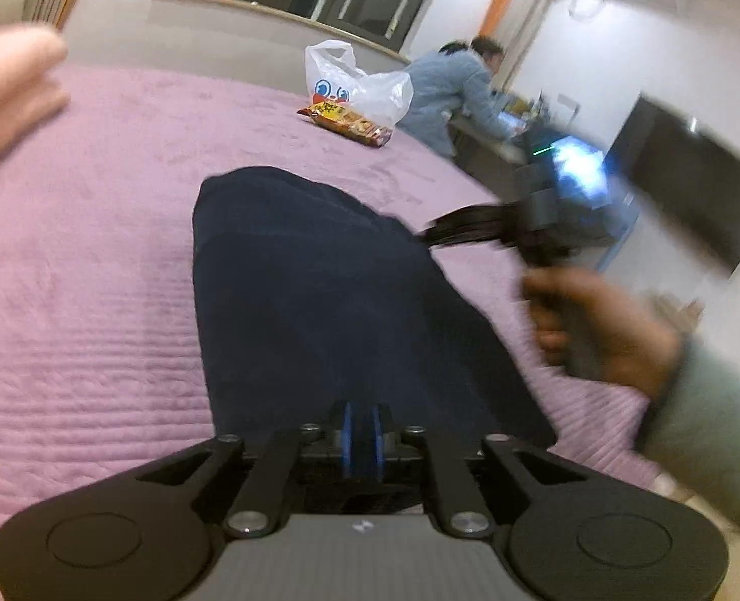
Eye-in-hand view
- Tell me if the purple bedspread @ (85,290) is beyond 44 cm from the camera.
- nope
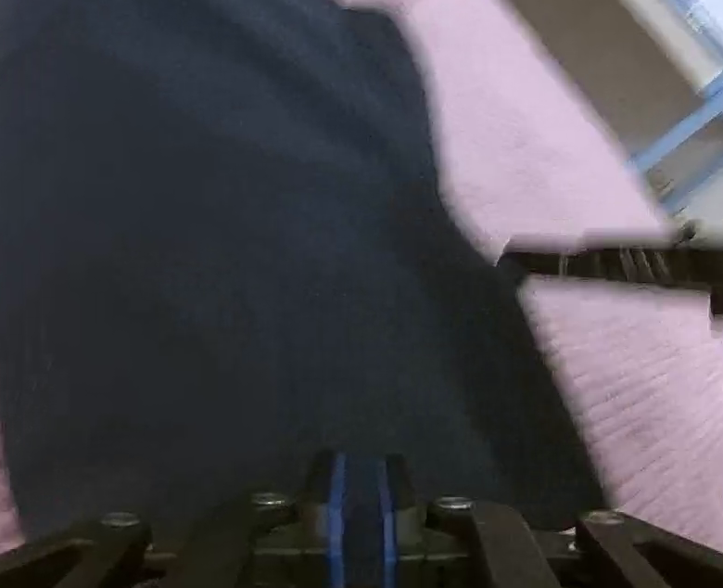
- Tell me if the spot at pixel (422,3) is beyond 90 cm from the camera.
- nope
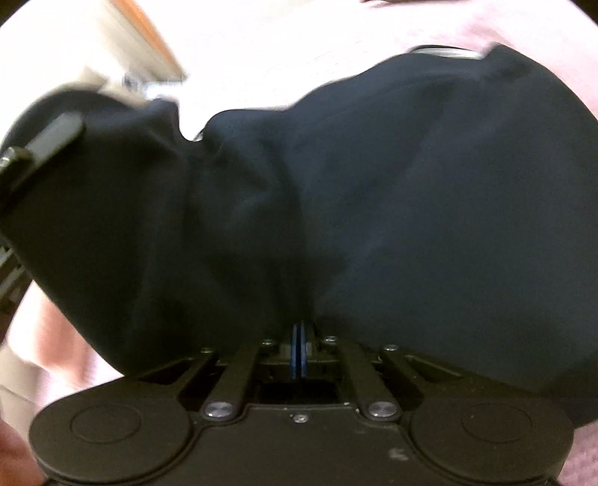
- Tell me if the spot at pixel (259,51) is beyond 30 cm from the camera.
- yep
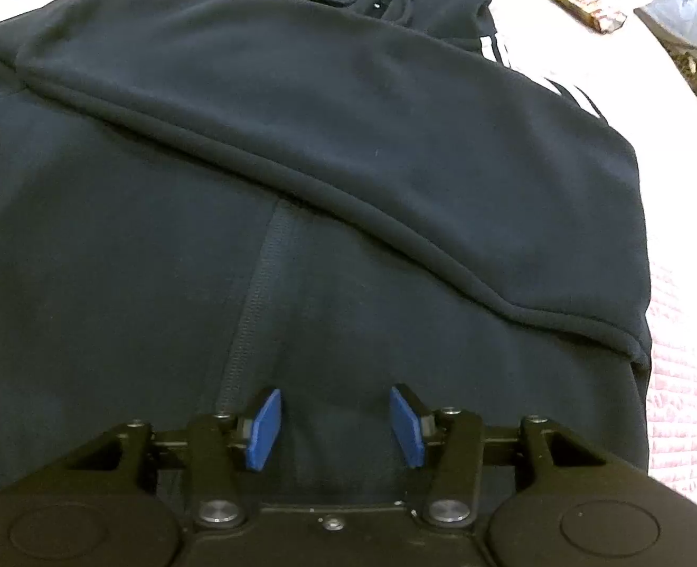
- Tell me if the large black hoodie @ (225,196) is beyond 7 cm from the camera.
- yep
